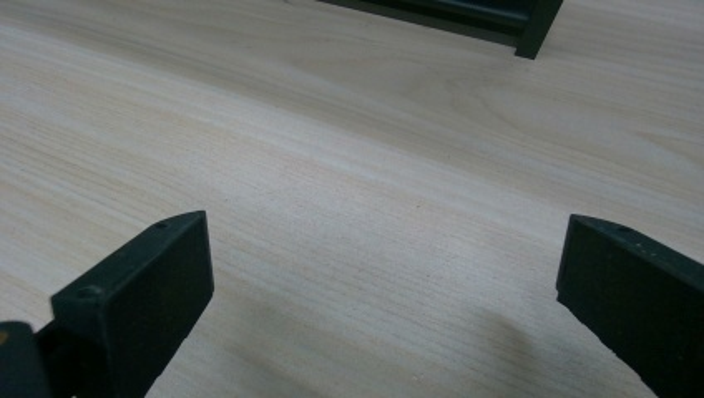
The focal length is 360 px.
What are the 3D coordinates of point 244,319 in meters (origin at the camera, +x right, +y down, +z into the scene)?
(-0.032, 0.036, 0.107)

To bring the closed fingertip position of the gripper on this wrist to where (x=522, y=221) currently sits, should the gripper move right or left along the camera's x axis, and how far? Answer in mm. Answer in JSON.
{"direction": "right", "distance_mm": 52}

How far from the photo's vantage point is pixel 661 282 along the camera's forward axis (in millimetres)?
64

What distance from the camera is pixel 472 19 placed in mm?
188

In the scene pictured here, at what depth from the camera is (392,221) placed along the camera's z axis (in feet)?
0.416

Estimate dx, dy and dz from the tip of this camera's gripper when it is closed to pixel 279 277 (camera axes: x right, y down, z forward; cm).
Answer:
(-3.2, 1.9, 0.2)

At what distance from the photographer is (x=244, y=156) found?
0.143 meters

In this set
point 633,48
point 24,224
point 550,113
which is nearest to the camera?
point 24,224

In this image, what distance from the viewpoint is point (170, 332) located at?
69mm

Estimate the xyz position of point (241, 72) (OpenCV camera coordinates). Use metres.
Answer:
(-0.053, -0.061, 0.173)

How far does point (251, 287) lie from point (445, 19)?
171 millimetres

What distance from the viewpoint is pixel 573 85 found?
170mm

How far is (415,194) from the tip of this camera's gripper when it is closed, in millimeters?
27

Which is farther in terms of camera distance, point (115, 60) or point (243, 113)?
point (115, 60)

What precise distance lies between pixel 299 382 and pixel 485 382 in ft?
0.167

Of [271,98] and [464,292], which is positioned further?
[271,98]

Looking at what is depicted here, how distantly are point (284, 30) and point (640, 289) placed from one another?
0.617 feet

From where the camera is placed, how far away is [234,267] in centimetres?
11.6

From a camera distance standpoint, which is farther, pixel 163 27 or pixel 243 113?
pixel 163 27

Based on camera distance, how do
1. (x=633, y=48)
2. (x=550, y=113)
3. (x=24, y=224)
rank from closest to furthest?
1. (x=24, y=224)
2. (x=550, y=113)
3. (x=633, y=48)

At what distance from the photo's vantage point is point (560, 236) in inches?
4.89

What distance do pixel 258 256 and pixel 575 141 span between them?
135mm

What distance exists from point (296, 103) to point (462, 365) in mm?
121

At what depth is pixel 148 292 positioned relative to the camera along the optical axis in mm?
62

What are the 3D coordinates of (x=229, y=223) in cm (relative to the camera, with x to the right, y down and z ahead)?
(-4.2, 0.9, 12.6)

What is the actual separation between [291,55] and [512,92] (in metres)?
0.108

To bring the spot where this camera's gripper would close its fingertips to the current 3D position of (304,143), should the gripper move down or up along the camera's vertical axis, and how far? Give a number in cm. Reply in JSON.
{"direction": "up", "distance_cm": 2.9}
